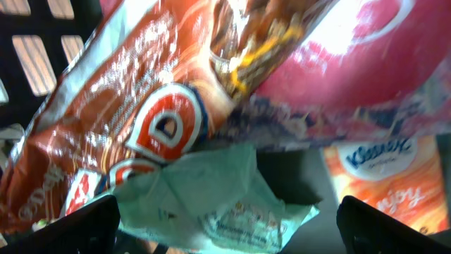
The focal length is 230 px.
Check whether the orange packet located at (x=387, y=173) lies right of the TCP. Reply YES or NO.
YES.

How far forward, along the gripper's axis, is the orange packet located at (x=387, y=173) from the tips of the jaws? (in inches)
0.8 inches.

